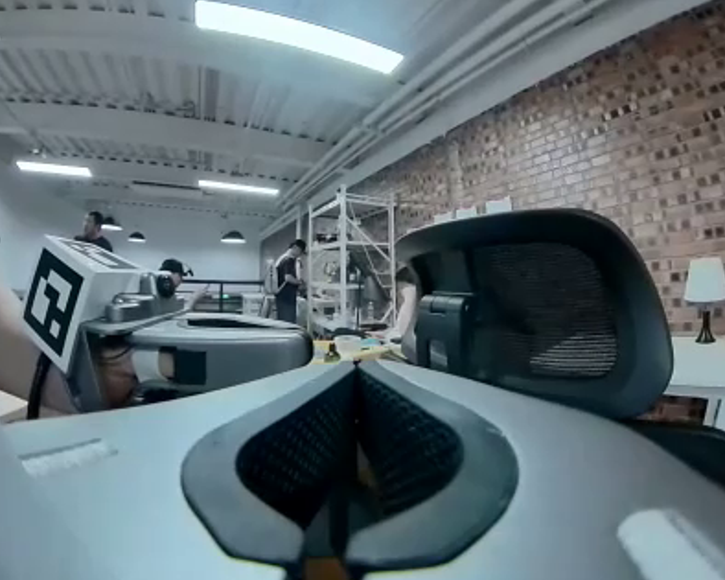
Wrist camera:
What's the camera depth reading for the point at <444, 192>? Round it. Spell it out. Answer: two hundred twenty-six centimetres
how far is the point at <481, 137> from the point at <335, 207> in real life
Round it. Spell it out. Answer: one hundred sixty-three centimetres
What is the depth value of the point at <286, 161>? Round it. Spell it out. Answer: three hundred forty-eight centimetres
